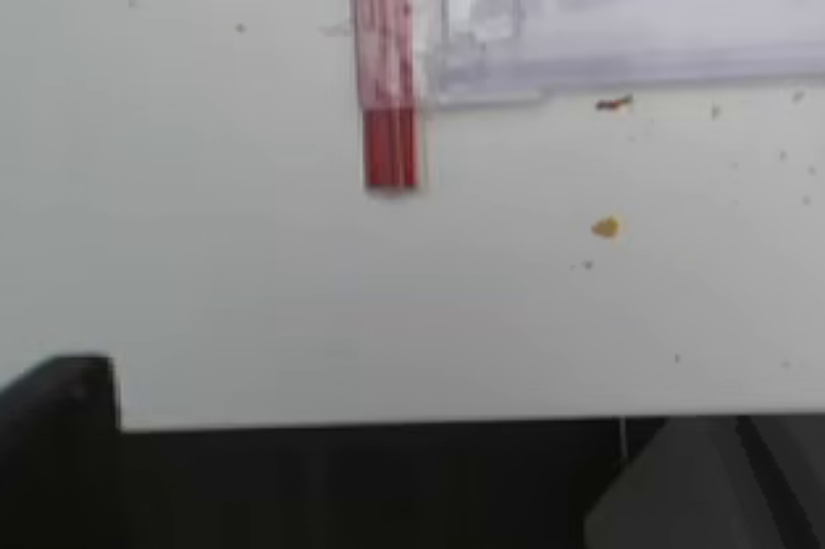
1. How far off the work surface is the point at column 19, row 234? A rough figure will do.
about 0 inches
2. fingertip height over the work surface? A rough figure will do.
about 5 inches
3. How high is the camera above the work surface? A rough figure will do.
about 10 inches
